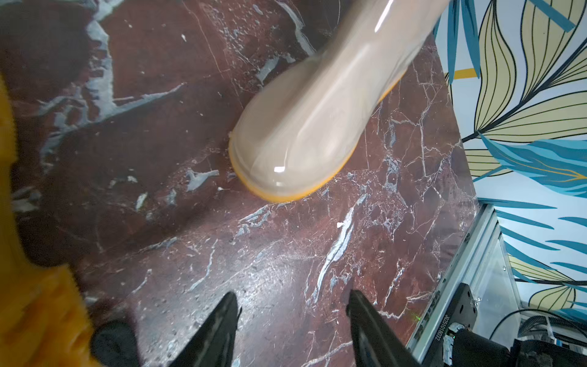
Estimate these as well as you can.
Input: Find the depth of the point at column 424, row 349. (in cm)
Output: About 30.3 centimetres
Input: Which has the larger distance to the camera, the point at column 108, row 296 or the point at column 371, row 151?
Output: The point at column 371, row 151
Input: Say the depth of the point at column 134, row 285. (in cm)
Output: About 13.3 centimetres
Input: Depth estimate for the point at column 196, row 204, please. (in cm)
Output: About 15.4 centimetres
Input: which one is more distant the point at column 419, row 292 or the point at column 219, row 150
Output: The point at column 419, row 292
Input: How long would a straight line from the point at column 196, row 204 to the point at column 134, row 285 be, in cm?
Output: About 6.0 centimetres
